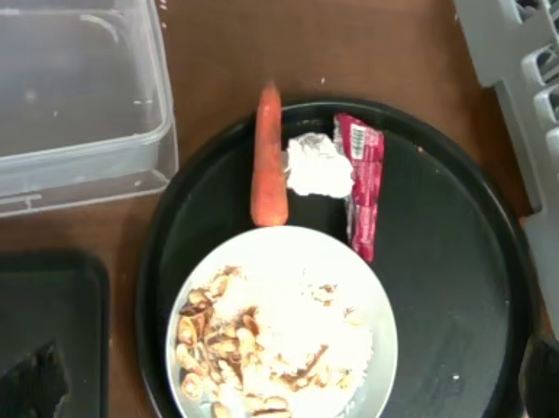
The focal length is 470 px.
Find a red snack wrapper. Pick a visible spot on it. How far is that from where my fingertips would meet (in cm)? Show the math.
Where the fingertips would meet: at (293, 364), depth ≈ 9.5 cm
Red snack wrapper: at (359, 139), depth ≈ 44.5 cm
Forward = object depth - fingertip depth = 44.5 - 9.5 = 35.0 cm
Right of the fingertips ≈ 5.9 cm
Down from the fingertips ≈ -8.9 cm
Total distance = √(forward² + right² + down²) = √(35.0² + 5.9² + (-8.9)²) = 36.6 cm
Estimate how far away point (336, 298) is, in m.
0.403
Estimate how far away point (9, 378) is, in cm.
7.7
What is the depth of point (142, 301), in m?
0.353
